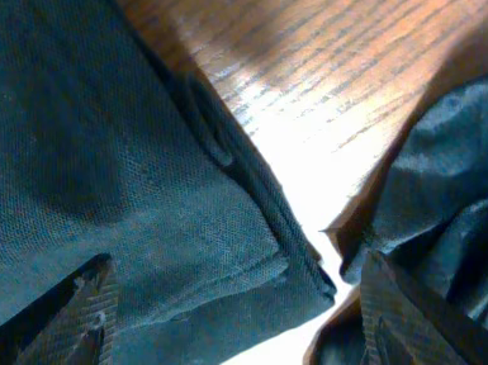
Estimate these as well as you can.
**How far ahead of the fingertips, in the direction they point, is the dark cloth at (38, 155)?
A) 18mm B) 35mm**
B

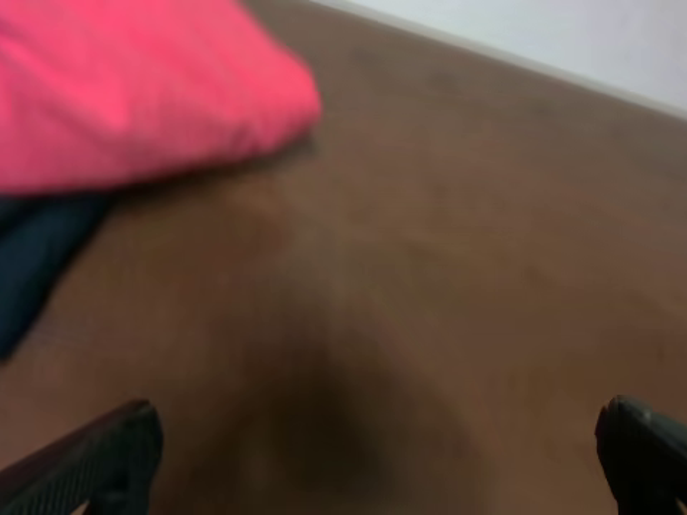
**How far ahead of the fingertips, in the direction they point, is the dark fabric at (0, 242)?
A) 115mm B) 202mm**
A

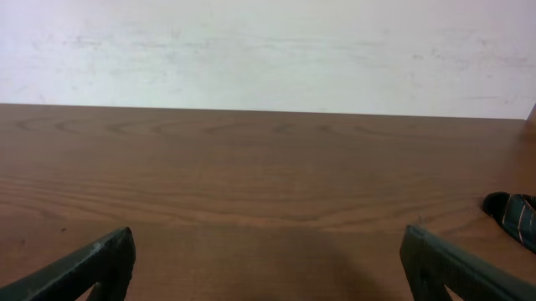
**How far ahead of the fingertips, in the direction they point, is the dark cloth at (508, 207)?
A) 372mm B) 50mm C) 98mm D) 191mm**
D

